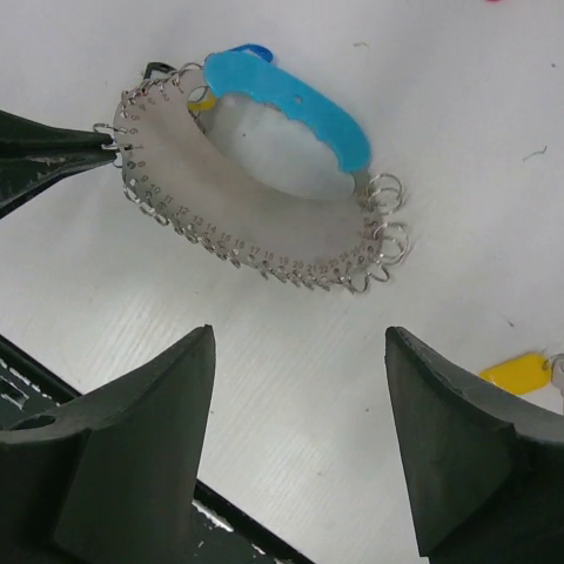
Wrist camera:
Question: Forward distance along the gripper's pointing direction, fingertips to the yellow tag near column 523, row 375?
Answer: 5.5 cm

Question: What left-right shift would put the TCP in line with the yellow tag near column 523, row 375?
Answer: 14.0 cm to the right

